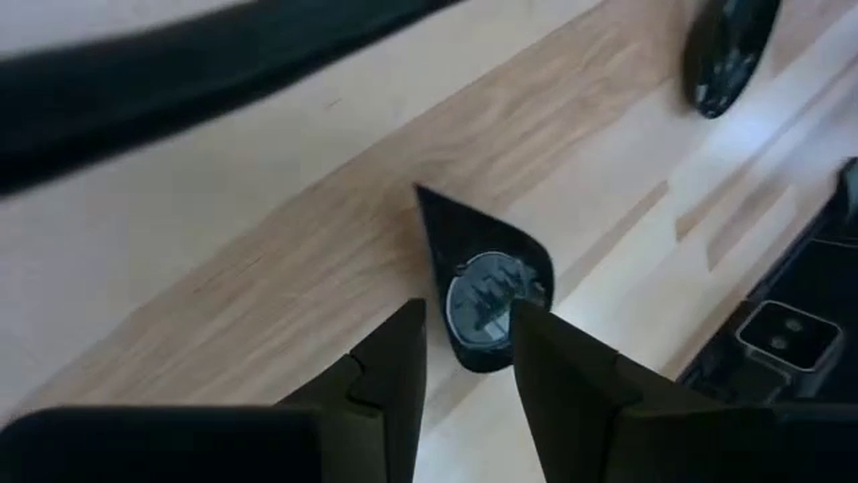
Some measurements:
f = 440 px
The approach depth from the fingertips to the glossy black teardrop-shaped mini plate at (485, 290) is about 1.7 in.
